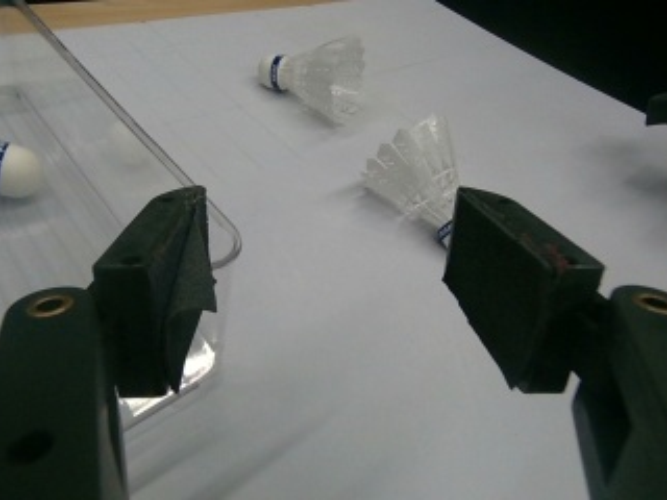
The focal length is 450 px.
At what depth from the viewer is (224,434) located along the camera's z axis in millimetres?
171

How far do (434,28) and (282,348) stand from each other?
1.623 ft

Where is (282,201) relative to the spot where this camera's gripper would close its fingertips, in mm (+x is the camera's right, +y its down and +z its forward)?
(-30, -25, 166)

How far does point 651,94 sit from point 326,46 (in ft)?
1.509

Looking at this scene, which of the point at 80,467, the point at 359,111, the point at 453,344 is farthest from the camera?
the point at 359,111

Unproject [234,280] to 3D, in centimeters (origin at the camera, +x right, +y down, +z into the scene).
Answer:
(-5.0, 1.5, 22.3)

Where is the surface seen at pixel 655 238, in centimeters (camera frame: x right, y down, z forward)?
(23.2, -0.8, 34.0)

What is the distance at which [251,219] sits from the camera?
0.838 ft

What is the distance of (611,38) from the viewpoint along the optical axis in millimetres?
572

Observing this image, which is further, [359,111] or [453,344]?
[359,111]

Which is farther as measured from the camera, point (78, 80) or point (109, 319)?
point (78, 80)

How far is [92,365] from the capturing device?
5.9 centimetres

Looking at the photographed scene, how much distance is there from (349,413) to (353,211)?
13.0 centimetres

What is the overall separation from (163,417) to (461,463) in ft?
0.397

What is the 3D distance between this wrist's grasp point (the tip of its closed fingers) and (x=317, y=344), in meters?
0.112

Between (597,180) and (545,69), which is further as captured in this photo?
(545,69)

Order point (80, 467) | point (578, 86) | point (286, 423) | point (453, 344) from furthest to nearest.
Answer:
point (578, 86) → point (453, 344) → point (286, 423) → point (80, 467)

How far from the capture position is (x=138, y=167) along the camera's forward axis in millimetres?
178

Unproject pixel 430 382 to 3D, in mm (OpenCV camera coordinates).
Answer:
(44, 61, 210)

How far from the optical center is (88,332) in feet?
0.214

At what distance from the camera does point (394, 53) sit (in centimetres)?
47.7

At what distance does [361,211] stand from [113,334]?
219mm

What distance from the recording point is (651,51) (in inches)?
21.90

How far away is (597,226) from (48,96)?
1.210 ft

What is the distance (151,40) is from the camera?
0.375 m

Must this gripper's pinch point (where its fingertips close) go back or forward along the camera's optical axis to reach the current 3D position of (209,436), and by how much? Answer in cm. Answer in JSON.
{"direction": "forward", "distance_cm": 6.1}

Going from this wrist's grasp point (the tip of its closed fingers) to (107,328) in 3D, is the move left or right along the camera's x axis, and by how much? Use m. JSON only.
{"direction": "left", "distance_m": 0.036}
